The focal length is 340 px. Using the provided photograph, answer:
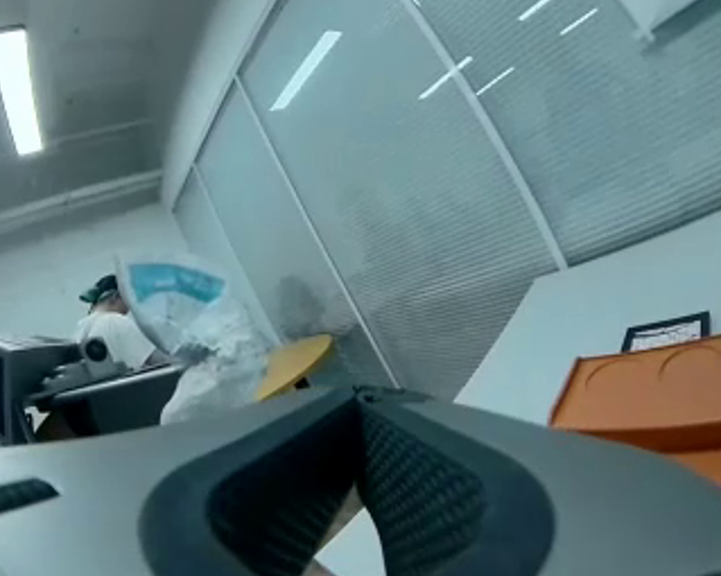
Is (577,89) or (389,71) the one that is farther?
(389,71)

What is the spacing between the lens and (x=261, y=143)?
180.7cm

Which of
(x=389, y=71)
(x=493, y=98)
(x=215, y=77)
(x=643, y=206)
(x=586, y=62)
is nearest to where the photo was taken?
(x=586, y=62)

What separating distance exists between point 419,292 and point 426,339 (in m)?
0.256

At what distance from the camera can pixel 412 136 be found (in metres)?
1.173

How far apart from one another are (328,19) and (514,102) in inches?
34.38

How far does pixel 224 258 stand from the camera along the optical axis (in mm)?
2801

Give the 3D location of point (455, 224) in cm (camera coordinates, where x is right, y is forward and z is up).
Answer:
(35.5, 123.0, 22.9)

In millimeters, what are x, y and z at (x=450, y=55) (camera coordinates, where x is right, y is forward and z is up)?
(304, 929, 748)

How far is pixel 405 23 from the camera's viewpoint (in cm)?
96.1

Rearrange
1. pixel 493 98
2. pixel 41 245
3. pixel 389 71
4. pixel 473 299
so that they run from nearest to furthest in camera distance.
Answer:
pixel 493 98 → pixel 389 71 → pixel 473 299 → pixel 41 245

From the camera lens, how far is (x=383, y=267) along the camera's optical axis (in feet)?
5.231

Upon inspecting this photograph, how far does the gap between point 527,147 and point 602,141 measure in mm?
224

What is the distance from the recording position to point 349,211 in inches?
61.81

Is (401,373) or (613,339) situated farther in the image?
(401,373)

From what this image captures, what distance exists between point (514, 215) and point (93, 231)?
3.864 meters

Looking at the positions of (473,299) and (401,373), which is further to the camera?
(401,373)

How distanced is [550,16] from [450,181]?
0.629 m

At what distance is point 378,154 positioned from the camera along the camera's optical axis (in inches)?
51.73

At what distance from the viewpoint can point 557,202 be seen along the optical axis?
3.114ft

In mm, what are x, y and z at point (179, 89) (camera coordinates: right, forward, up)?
(-1457, 2208, 1525)

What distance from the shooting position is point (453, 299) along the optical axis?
1.404 metres

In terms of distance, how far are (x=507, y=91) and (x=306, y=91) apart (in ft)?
3.109
